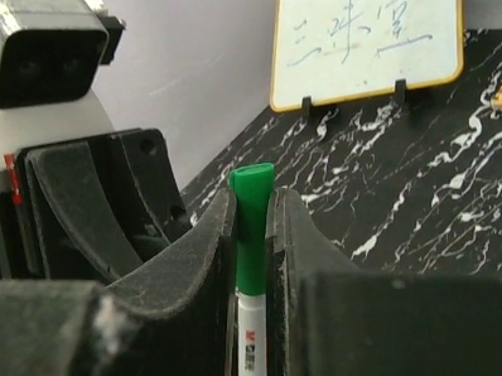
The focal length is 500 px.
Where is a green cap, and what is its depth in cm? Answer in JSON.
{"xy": [251, 182], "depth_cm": 14.3}
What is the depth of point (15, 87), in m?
0.193
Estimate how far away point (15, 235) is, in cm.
19.5
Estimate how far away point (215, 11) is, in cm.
80.1
